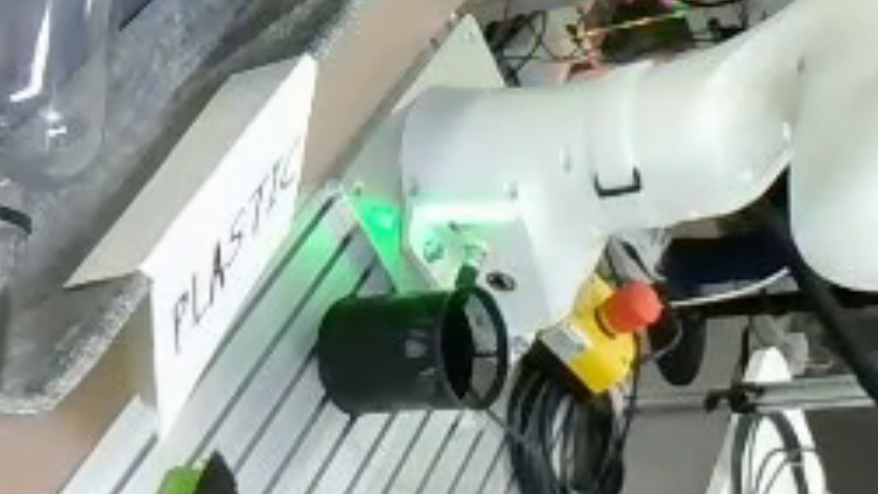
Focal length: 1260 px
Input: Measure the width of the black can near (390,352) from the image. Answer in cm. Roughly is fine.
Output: 7 centimeters
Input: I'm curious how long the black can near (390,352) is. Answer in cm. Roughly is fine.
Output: 13 centimeters
